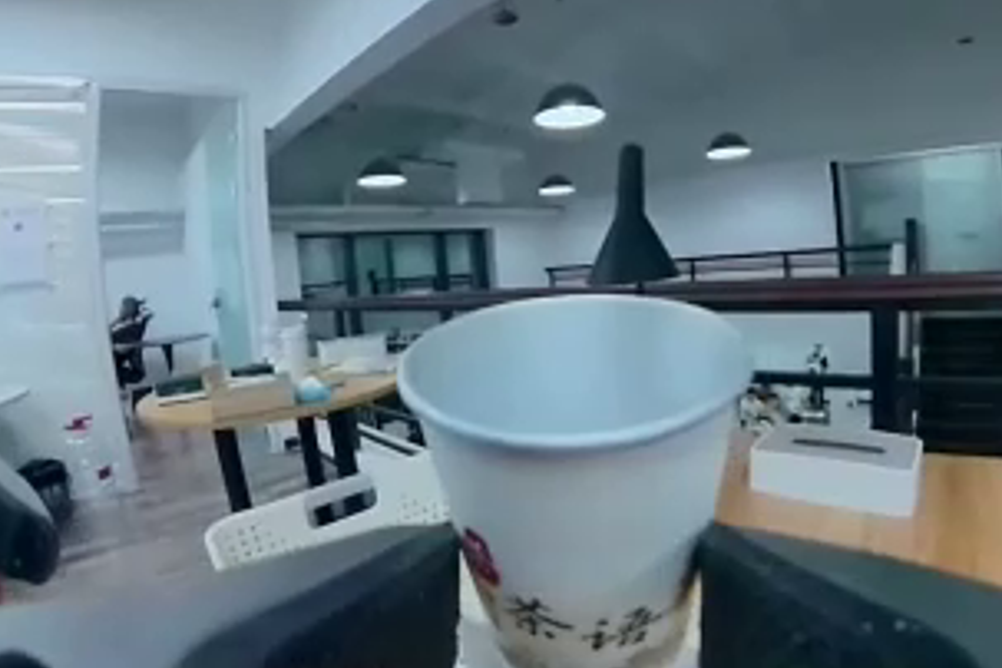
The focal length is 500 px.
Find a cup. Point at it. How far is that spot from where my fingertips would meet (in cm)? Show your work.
Where the fingertips would meet: at (545, 516), depth: about 10.7 cm
Cup: at (573, 471), depth: about 6.0 cm
Forward = object depth - fingertip depth = 6.0 - 10.7 = -4.7 cm
Right of the fingertips: about 0.7 cm
Down from the fingertips: about -2.9 cm
Distance = sqrt(forward^2 + right^2 + down^2) = sqrt((-4.7)^2 + 0.7^2 + (-2.9)^2) = 5.6 cm
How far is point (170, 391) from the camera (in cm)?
129.8
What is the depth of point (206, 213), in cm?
325.8
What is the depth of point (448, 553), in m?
0.072
